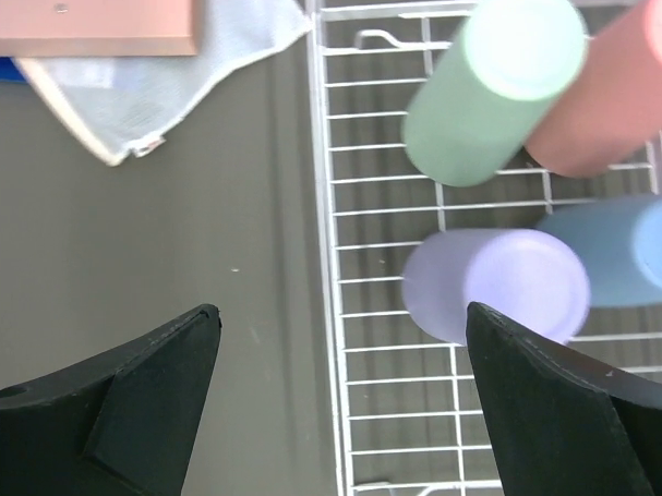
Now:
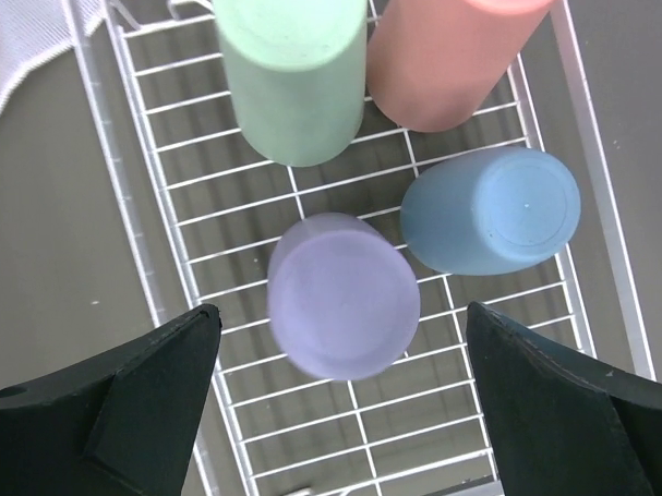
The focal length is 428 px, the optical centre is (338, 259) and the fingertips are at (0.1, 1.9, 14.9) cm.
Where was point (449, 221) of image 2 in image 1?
[601, 250]
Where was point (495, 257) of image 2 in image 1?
[648, 286]
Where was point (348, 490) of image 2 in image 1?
[432, 487]
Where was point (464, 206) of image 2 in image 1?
[618, 239]
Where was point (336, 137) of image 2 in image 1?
[491, 166]
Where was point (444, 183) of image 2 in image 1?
[592, 219]
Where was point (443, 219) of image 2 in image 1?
[592, 248]
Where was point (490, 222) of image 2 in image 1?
[647, 254]
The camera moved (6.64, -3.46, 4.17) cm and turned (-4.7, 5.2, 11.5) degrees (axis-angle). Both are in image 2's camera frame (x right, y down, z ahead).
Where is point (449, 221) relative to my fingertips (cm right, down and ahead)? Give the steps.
In image 1: (601, 250)
Lens distortion: small
With the camera's turn undone = (601, 250) rotated by (4.7, -5.2, -11.5) degrees = (543, 170)
Parallax in x = 543 - 449 = 94 px
Pixels from centre = 543 - 338 = 205 px
Depth = (focal length * move right - pixels from centre * move ahead) / parallax = (428 * 6.64 - 205 * 4.17) / 94 = (2841.92 - 854.85) / 94 = 1987.07 / 94 = 21.1 cm
Right of the camera = (x - centre x) * depth / focal length = (449 - 338) * 21.1 / 428 = 5.5 cm
Down from the camera = (y - centre y) * depth / focal length = (221 - 259) * 21.1 / 428 = -1.9 cm
From the fingertips = (right, down, depth) - fingertips = (5.5, -1.9, 21.1) - (0.1, 1.9, 14.9) = (5.4, -3.8, 6.2) cm
Between the fingers? no
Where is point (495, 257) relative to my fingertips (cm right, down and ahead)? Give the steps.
In image 1: (648, 286)
Lens distortion: small
With the camera's turn undone = (648, 286) rotated by (4.7, -5.2, -11.5) degrees = (589, 195)
Parallax in x = 589 - 495 = 94 px
Pixels from centre = 589 - 338 = 251 px
Depth = (focal length * move right - pixels from centre * move ahead) / parallax = (428 * 6.64 - 251 * 4.17) / 94 = (2841.92 - 1046.67) / 94 = 1795.25 / 94 = 19.1 cm
Right of the camera = (x - centre x) * depth / focal length = (495 - 338) * 19.1 / 428 = 7.0 cm
Down from the camera = (y - centre y) * depth / focal length = (257 - 259) * 19.1 / 428 = -0.1 cm
From the fingertips = (right, down, depth) - fingertips = (7.0, -0.1, 19.1) - (0.1, 1.9, 14.9) = (6.9, -2.0, 4.2) cm
Between the fingers? no
